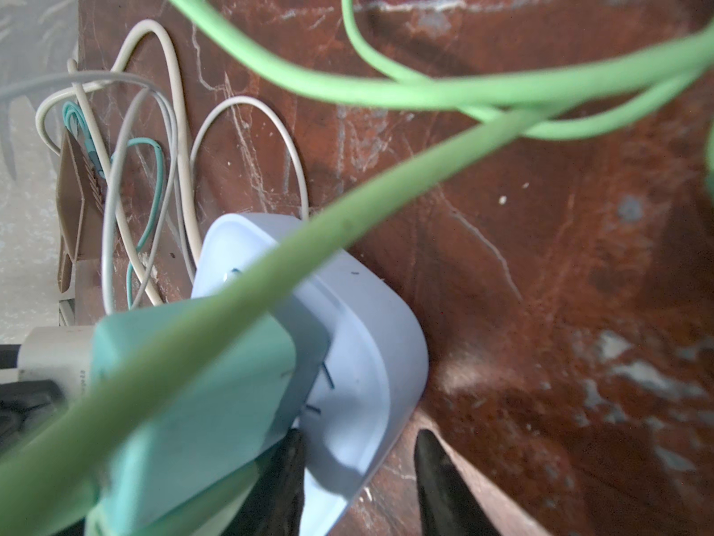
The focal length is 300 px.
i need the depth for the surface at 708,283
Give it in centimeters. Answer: about 6.3 centimeters
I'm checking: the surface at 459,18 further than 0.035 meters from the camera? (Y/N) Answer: Y
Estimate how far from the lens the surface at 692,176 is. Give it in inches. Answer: about 2.5 inches
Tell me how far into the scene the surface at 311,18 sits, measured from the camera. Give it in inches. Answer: about 4.7 inches
